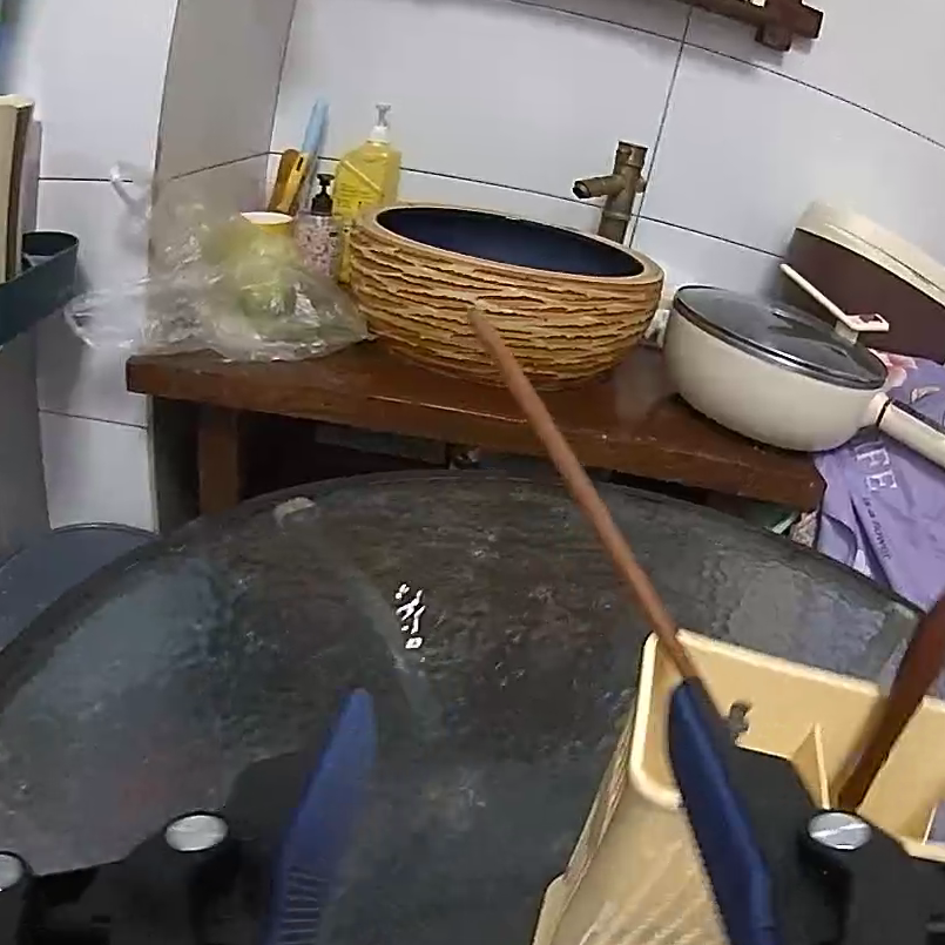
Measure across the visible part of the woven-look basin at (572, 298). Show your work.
Actual span ≈ 33.6 cm
Opposite edges: (349, 263), (642, 333)
Span in pixels = √((642 − 349)² + (333 − 263)²) = 301 px
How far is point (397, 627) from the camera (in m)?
0.438
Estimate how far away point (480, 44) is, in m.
0.911
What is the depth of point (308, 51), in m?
0.899
